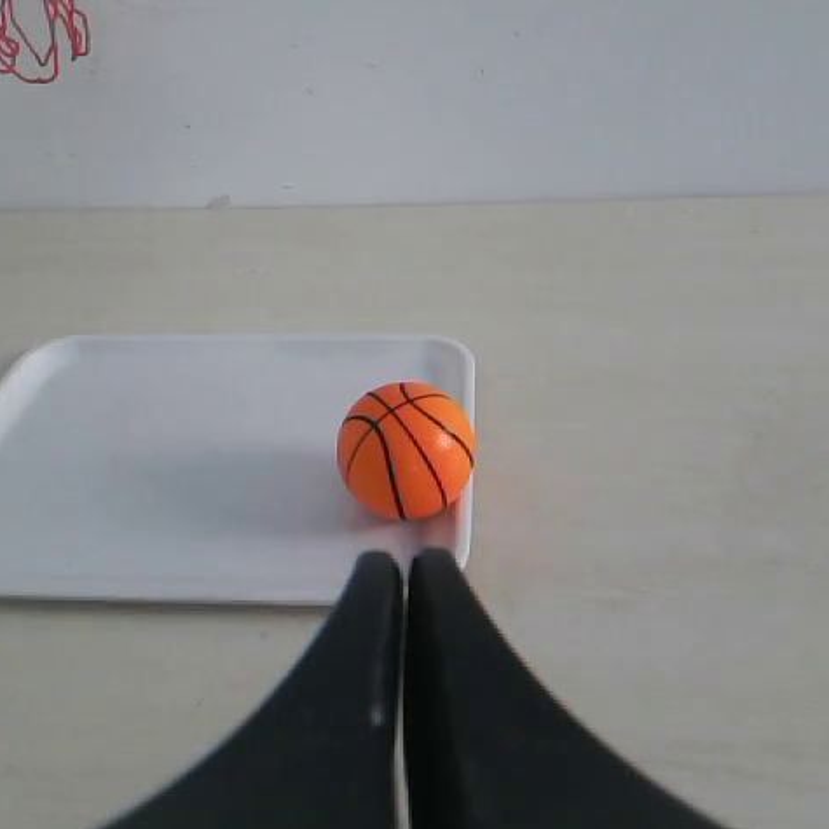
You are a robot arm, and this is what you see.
- If a printed copy of the photo were rotated by 180 degrees twice, where would the white tray at pixel (x=119, y=456) be, left or right? Return JSON.
- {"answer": "left"}
- Suppose a robot must pull the white tray at pixel (x=119, y=456), not push it, so it lines up with the image centre. Which side of the white tray at pixel (x=119, y=456) should the gripper hold, right or left? Return JSON.
- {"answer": "right"}
